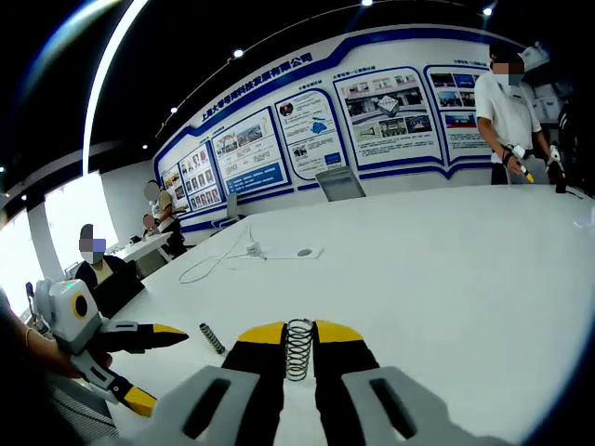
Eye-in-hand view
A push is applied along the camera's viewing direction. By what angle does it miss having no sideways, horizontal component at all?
about 75°
